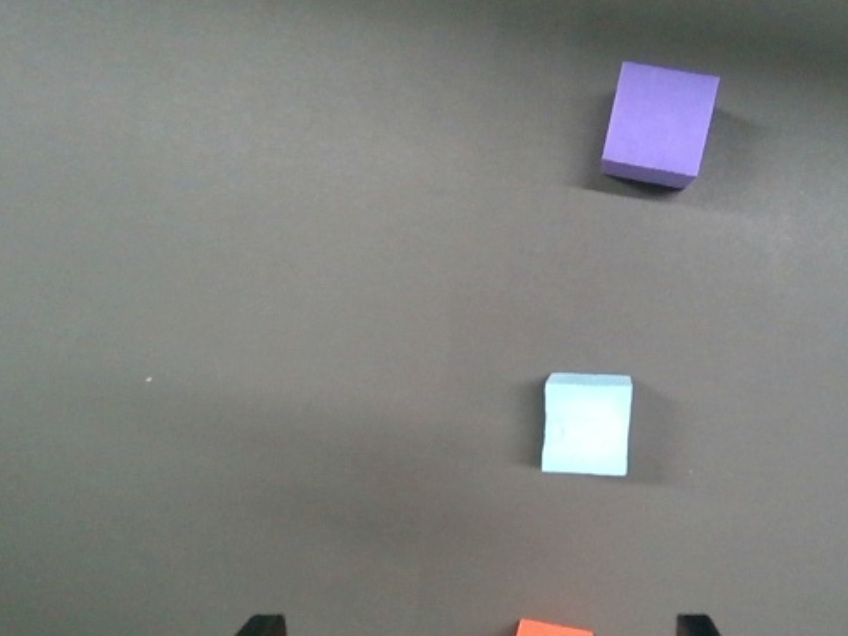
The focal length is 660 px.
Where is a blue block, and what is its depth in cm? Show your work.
Location: (585, 402)
Endpoints: (584, 472), (589, 375)
Apparent size = sqrt((589 - 584)^2 + (472 - 375)^2) = 97 px
Real size ≈ 7.1 cm
Depth = focal length * real size / apparent size = 660 * 7.1 / 97 = 48.3 cm
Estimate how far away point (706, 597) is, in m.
0.518
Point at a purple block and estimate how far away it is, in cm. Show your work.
Location: (662, 115)
Endpoints: (647, 182), (671, 69)
Apparent size = sqrt((671 - 647)^2 + (182 - 69)^2) = 116 px
Real size ≈ 6.9 cm
Depth = focal length * real size / apparent size = 660 * 6.9 / 116 = 39.3 cm
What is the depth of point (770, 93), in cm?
44.9
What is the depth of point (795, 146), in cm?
45.3
